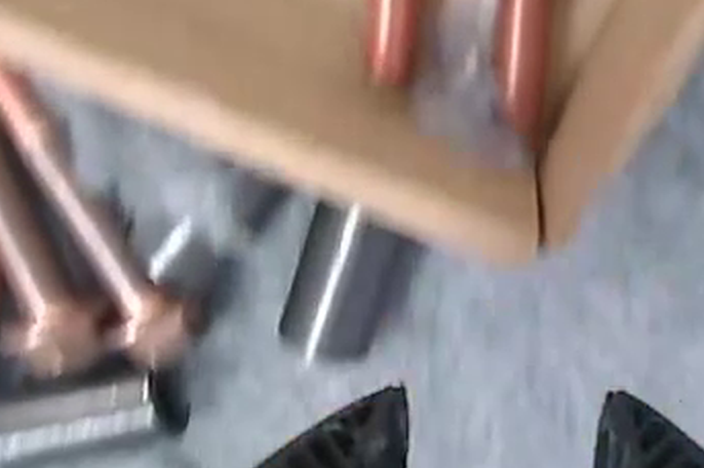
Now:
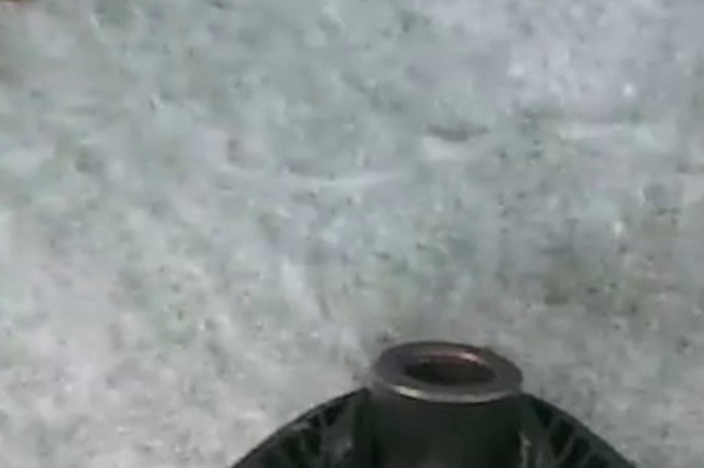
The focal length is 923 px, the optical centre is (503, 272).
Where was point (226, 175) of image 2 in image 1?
[622, 315]
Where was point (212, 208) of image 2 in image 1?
[606, 332]
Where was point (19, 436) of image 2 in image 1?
[435, 434]
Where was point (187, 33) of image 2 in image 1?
[629, 222]
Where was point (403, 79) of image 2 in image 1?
out of view
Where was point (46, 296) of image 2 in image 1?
[480, 358]
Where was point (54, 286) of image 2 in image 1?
[488, 353]
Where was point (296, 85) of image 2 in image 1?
[688, 272]
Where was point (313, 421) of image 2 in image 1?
on the gripper
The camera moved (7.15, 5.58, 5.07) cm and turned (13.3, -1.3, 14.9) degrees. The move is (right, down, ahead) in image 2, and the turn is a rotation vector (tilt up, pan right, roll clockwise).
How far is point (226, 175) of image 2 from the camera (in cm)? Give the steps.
In image 1: (622, 315)
Lens distortion: small
With the camera's turn undone = (622, 315) rotated by (-13.3, 1.3, -14.9) degrees = (684, 497)
Disparity in x = 684 - 226 = 458 px
Pixels from centre = 684 - 503 = 181 px
Depth = (focal length × move right - pixels from centre × move ahead) / disparity = (923 × 7.15 - 181 × 5.07) / 458 = (6599.45 - 917.67) / 458 = 5681.78 / 458 = 12.4 cm
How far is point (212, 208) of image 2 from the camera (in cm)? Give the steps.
In image 1: (606, 332)
Lens distortion: small
With the camera's turn undone = (606, 332) rotated by (-13.3, 1.3, -14.9) degrees = (673, 519)
Disparity in x = 673 - 212 = 461 px
Pixels from centre = 673 - 503 = 170 px
Depth = (focal length × move right - pixels from centre × move ahead) / disparity = (923 × 7.15 - 170 × 5.07) / 461 = (6599.45 - 861.9) / 461 = 5737.55 / 461 = 12.4 cm
